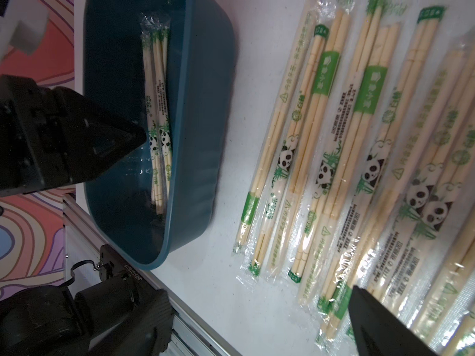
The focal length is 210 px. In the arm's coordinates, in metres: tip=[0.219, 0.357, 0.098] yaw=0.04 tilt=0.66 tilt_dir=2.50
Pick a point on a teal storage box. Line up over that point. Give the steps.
Teal storage box: pixel (201, 43)
Where the gripper would land: (318, 244)
Offset right in the image ≈ -0.074 m
Offset up in the image ≈ 0.141 m
Image right, in the arm's axes = (cos(yaw), sin(yaw)) = (cos(0.04), sin(0.04)) = (0.999, 0.040)
Image up, in the arm's axes = (-sin(yaw), cos(yaw)) = (-0.040, 0.999)
Move = offset right · image right + offset up · image up = -0.074 · (0.999, 0.040) + 0.141 · (-0.040, 0.999) = (-0.080, 0.138) m
Target = tip + move = (0.219, 0.357) + (-0.080, 0.138) = (0.139, 0.495) m
Distance to move = √((-0.080)² + 0.138²) = 0.160 m
Lined up to begin with (within 0.02 m)? 0.160 ≥ 0.02, so no
